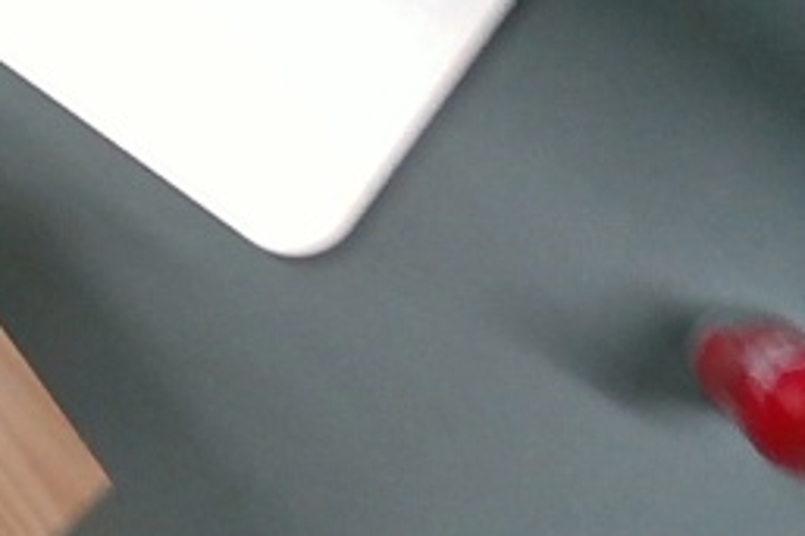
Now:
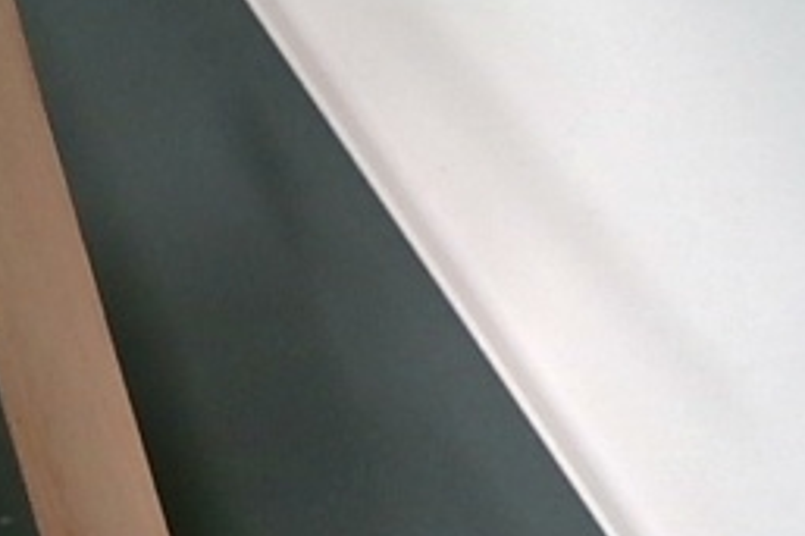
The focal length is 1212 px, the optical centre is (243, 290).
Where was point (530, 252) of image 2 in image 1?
[88, 51]
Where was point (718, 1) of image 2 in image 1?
out of view
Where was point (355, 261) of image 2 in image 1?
out of view
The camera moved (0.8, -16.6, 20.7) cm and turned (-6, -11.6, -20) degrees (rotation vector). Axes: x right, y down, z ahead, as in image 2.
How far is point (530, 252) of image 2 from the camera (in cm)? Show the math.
In image 1: (88, 51)
Lens distortion: small
With the camera's turn undone = (88, 51) rotated by (6, 11.6, 20) degrees = (445, -80)
Disparity in y = -80 - 252 = -332 px
Pixels from centre = -80 - 290 = -370 px
Depth = (focal length * move down - pixels from centre * move ahead) / disparity = (1212 * (-16.6) - (-370) * 20.7) / (-332) = (-20119.2 - (-7659)) / (-332) = -12460.2 / (-332) = 37.5 cm
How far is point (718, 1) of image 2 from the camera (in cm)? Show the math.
In image 1: out of view, so can't triangulate
Depth by eye ≈ 34.5 cm
